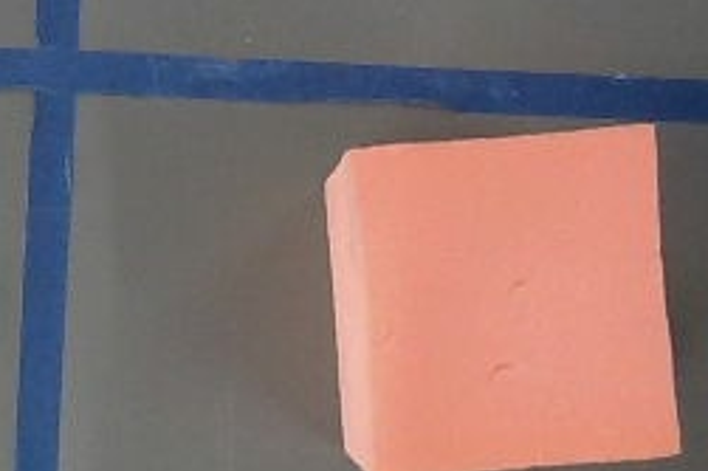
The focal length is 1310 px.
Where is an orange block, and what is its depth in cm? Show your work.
Pixel: (500, 303)
Edges: (487, 140), (513, 466)
Size in the image = sqrt((513 - 487)^2 + (466 - 140)^2) = 327 px
True size: about 6.0 cm
Distance from the camera = focal length * true size / size in the image = 1310 * 6.0 / 327 = 24.0 cm
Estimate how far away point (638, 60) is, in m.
0.30
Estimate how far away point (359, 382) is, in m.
0.26
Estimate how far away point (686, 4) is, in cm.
29.7
